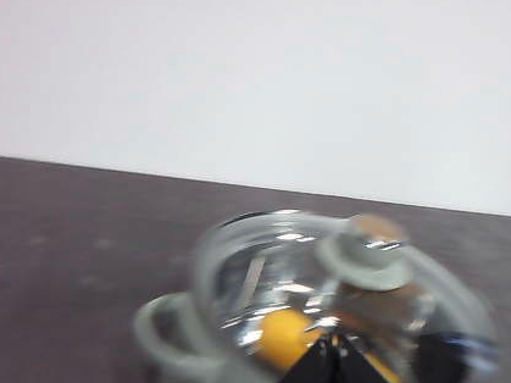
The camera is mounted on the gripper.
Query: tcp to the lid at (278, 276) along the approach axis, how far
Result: The lid at (278, 276): 0.314 m.
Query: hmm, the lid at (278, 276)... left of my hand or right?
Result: Left!
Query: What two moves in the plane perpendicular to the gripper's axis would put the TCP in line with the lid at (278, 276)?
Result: Shift 0.045 m to the left and 0.121 m down.
